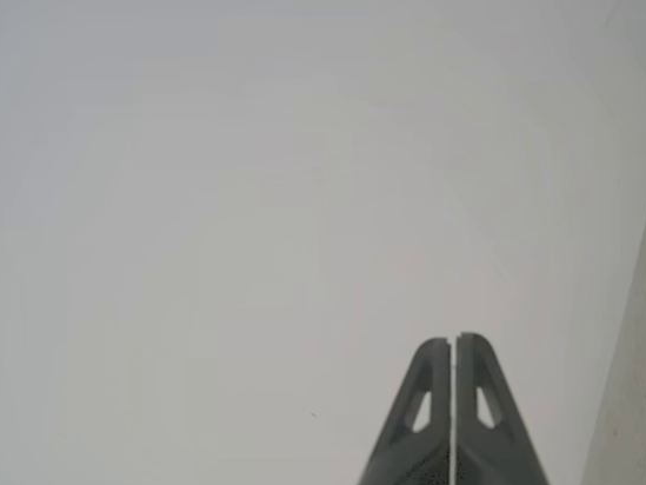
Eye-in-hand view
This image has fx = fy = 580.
Is pixel [511, 18] or pixel [624, 417] the nearer one?
A) pixel [511, 18]
B) pixel [624, 417]
Answer:
B) pixel [624, 417]
Distance from pixel [591, 152] to pixel [538, 74]?
A) 6 cm
B) 9 cm
Answer:
B) 9 cm
the depth at pixel [538, 74]?
A) 50 cm
B) 105 cm
Answer:
A) 50 cm
how far away is pixel [591, 152] from the camera in this shot
A) 84 cm
B) 52 cm
Answer:
B) 52 cm
Looking at this photo, what's the depth of pixel [606, 7]?
A) 47 cm
B) 30 cm
C) 116 cm
D) 73 cm
Answer:
A) 47 cm
